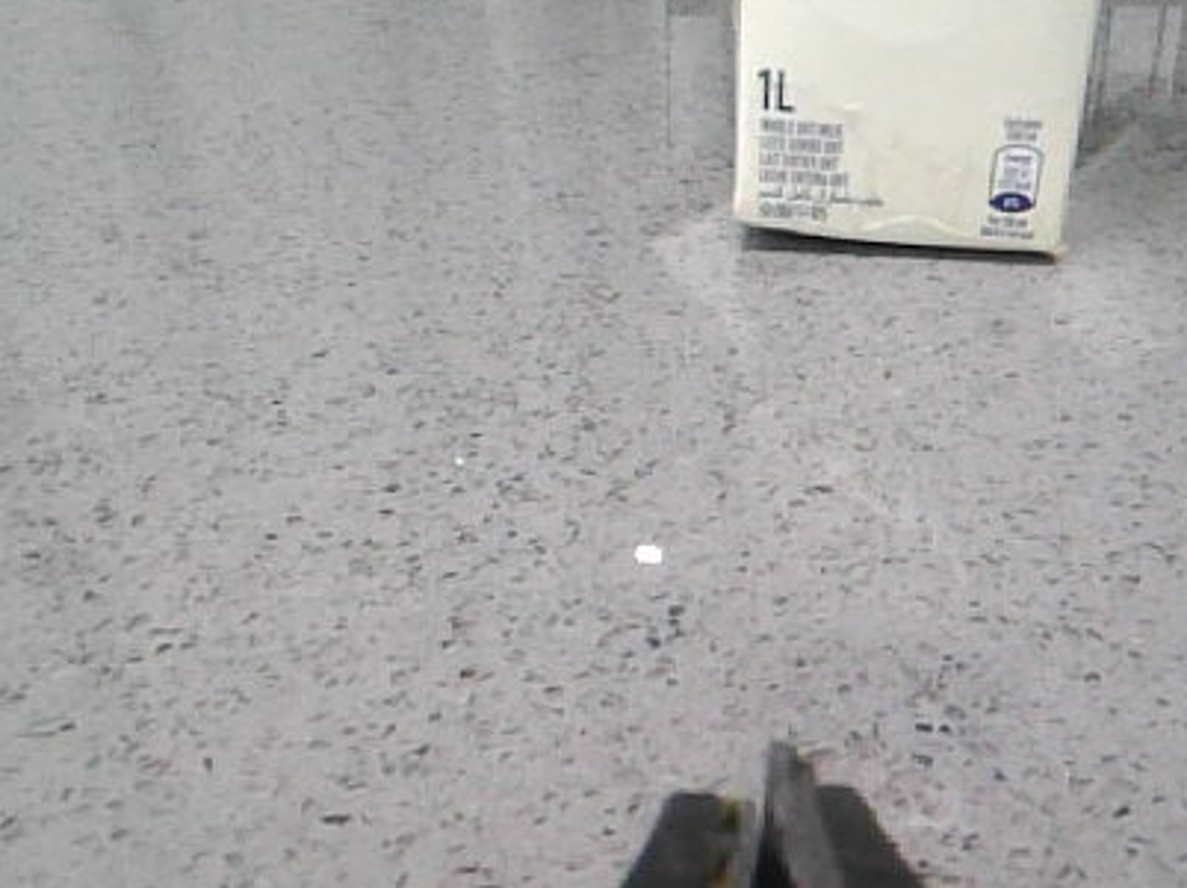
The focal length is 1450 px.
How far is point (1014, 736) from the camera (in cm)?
19.2
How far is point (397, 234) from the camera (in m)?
0.333
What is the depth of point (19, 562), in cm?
22.6
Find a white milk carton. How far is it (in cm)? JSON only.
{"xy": [913, 87], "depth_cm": 30.1}
